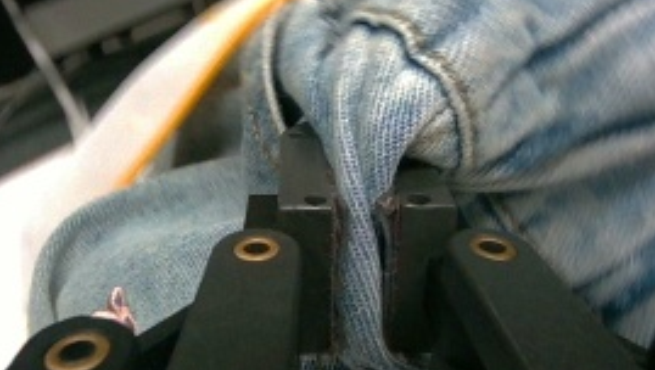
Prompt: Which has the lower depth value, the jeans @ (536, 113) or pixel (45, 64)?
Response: jeans @ (536, 113)

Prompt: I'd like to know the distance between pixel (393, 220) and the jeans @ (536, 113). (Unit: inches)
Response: 1.3

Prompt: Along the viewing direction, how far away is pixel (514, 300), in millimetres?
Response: 63

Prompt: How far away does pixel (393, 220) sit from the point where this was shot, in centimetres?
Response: 8.2

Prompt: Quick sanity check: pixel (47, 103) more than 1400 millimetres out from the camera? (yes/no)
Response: yes

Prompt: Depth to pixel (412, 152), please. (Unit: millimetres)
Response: 87

